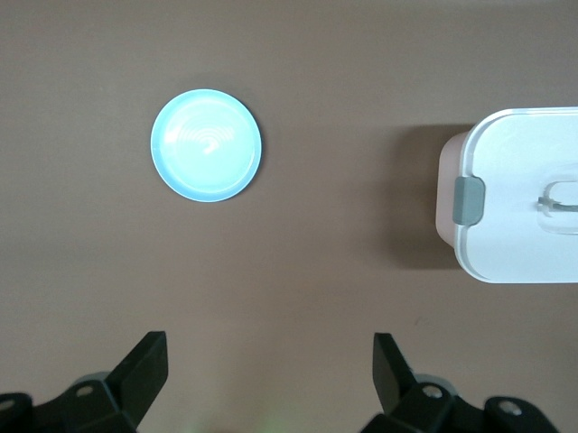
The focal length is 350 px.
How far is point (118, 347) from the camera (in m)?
0.67
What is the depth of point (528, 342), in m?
0.67
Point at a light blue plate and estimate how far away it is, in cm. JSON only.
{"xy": [205, 137], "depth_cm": 59.0}
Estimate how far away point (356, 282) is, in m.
0.65
